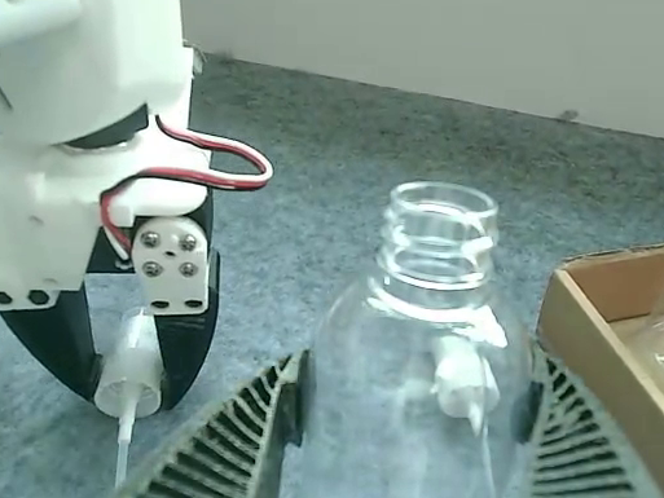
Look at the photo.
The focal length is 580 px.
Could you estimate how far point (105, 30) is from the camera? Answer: Approximately 146 millimetres
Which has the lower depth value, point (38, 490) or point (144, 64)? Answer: Point (144, 64)
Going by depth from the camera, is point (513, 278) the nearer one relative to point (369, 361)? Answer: No
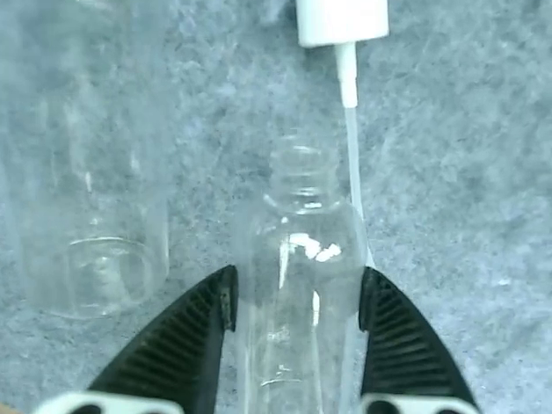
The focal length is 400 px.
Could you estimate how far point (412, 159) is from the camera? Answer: Approximately 127 millimetres
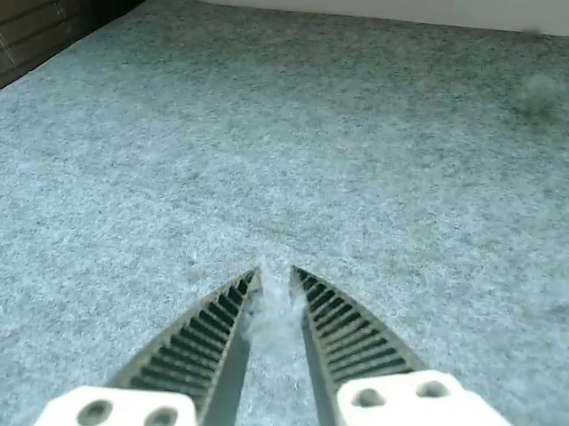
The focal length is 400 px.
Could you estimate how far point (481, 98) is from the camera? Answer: Approximately 308 millimetres
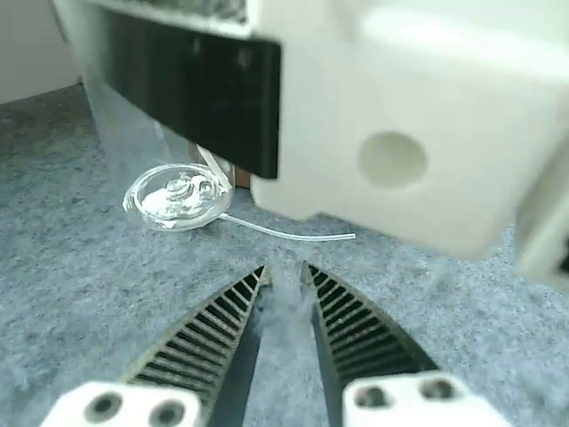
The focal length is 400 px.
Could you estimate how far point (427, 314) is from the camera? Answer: Approximately 245 millimetres
